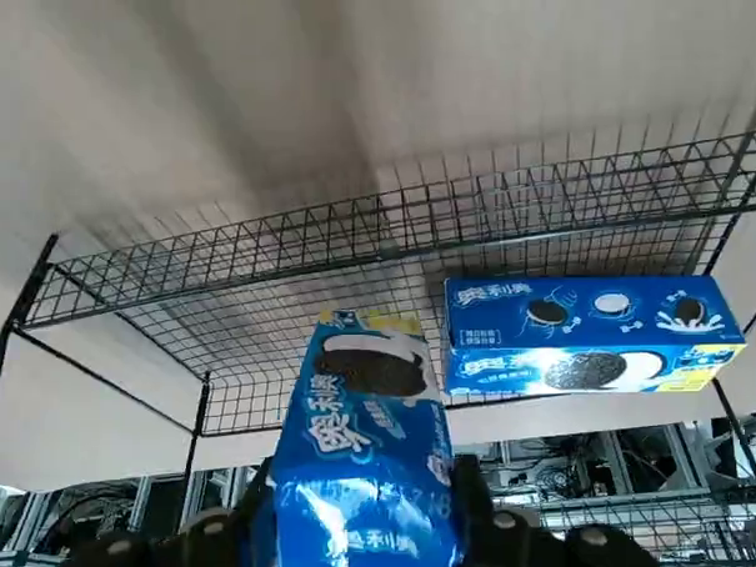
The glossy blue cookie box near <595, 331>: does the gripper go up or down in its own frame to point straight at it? The gripper should go up.
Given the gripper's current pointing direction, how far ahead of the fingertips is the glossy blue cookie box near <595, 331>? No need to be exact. 13 cm from the fingertips.
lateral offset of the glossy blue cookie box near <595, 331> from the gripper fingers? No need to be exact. About 12 cm to the right.
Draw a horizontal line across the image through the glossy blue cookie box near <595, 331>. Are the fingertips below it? Yes.
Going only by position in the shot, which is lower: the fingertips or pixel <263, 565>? In the shot, pixel <263, 565> appears lower than the fingertips.
